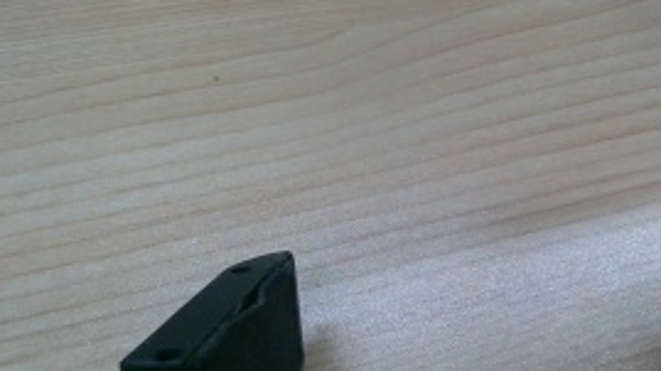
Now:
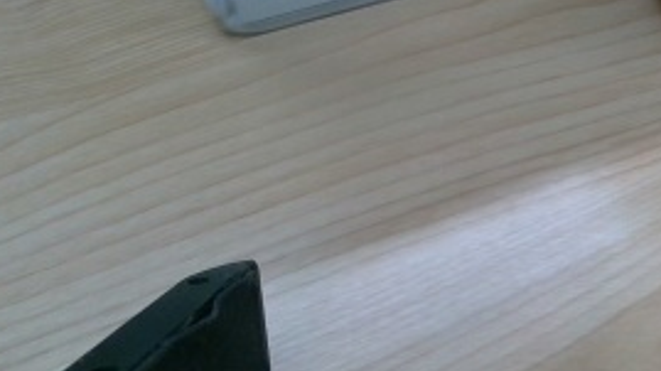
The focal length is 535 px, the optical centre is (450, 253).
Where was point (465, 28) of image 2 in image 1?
out of view
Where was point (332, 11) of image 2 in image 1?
out of view
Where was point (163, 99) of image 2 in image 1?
[517, 19]
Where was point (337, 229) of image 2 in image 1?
out of view
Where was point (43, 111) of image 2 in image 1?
[407, 19]
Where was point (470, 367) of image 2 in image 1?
out of view
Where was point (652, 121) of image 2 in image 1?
out of view
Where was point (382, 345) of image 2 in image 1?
out of view
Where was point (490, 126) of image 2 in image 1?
out of view
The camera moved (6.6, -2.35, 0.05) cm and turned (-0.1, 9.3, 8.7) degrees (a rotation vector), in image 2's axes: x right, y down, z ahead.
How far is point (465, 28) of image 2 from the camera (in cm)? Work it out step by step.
In image 1: out of view, so can't triangulate
Depth ≈ 17.6 cm
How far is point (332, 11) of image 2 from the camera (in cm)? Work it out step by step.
In image 1: out of view, so can't triangulate
Depth ≈ 17.2 cm
